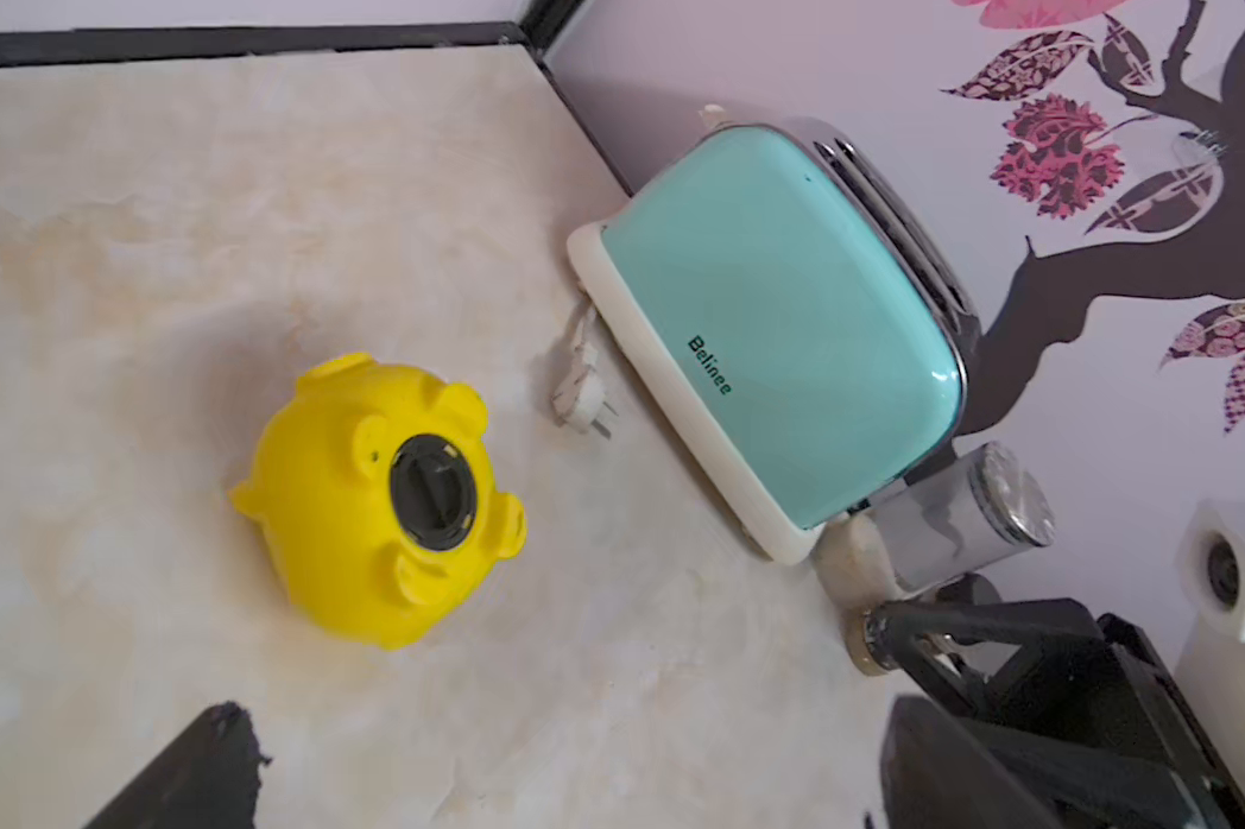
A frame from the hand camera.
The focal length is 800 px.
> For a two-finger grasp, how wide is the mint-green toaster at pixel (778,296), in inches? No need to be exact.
Just about 9in.
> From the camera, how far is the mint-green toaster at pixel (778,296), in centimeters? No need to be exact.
54cm, roughly.
